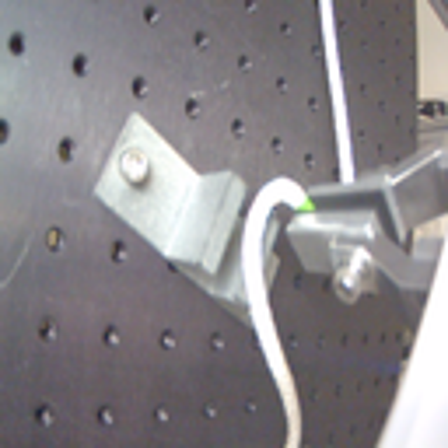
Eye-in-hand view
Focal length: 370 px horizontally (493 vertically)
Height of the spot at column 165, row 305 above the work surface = 0.00 metres
